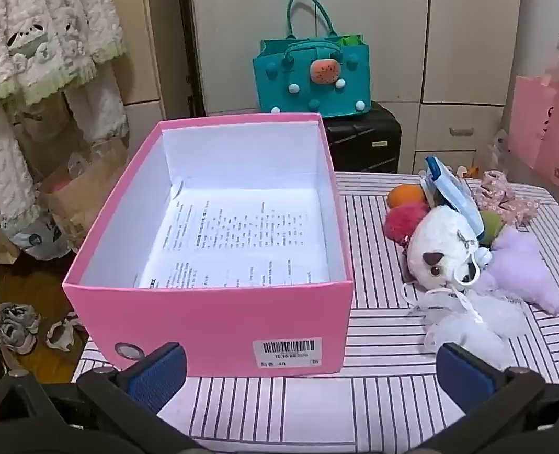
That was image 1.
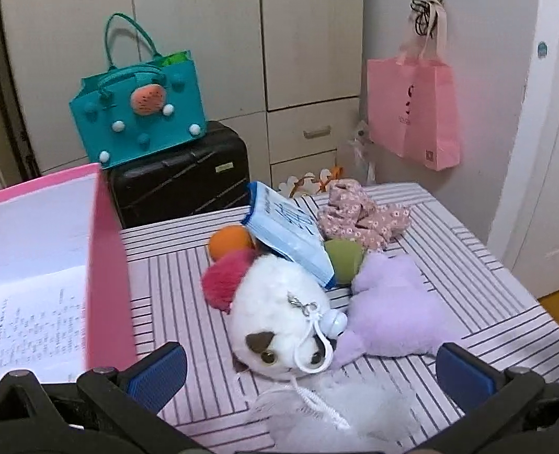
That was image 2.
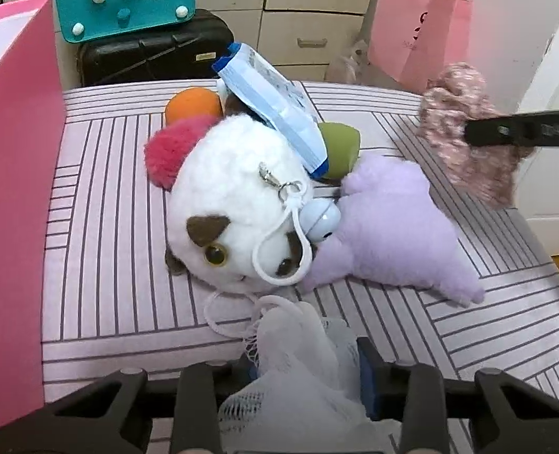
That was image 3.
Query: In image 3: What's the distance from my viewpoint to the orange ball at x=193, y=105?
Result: Its depth is about 10.2 inches.
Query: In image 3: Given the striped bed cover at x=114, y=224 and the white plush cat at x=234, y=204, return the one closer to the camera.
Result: The white plush cat is nearer the lens.
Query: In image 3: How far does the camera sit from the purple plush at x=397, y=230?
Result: The camera is 7.9 inches from the purple plush at x=397, y=230.
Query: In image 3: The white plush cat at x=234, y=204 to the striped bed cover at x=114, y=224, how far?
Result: That's roughly 3.9 inches.
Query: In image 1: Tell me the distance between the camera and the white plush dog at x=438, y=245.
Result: It's roughly 13.3 inches from the lens.
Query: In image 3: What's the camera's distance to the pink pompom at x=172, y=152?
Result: Maybe 8.9 inches.
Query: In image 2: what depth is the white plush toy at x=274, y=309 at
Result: The camera is 9.6 inches from the white plush toy at x=274, y=309.
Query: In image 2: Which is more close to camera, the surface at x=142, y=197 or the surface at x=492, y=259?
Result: Closer: the surface at x=492, y=259
